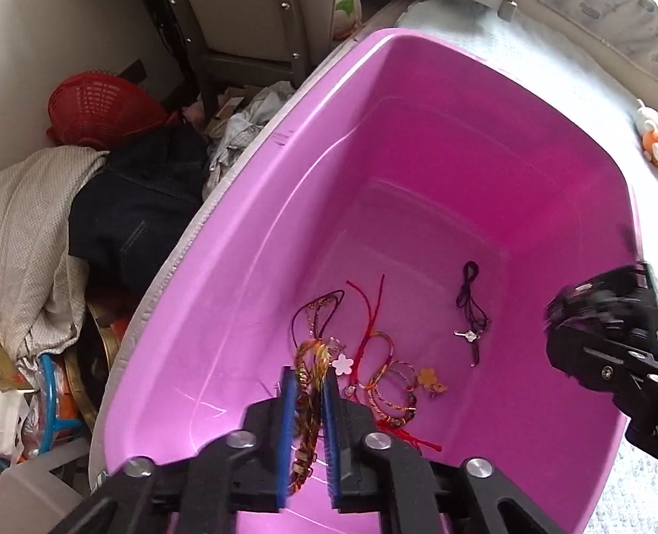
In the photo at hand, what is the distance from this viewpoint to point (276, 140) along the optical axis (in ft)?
0.505

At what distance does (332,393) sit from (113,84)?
77.2cm

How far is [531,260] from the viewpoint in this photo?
309mm

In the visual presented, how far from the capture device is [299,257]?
26.7 cm

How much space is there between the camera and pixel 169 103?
1053mm

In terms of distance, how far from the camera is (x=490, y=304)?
330mm

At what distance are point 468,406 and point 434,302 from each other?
0.113 m

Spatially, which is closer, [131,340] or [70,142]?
[131,340]

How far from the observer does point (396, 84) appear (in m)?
0.243

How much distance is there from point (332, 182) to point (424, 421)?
235mm

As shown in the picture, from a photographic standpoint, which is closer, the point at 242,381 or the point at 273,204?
the point at 273,204

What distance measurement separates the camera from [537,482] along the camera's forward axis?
0.491 feet

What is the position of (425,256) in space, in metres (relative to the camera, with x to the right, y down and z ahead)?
(0.104, -0.012, 0.342)

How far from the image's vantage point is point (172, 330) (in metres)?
0.120

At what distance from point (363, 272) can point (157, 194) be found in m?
0.397

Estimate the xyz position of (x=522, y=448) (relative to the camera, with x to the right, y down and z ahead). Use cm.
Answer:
(14.8, 13.0, 18.6)

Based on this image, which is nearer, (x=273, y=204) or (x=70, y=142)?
(x=273, y=204)

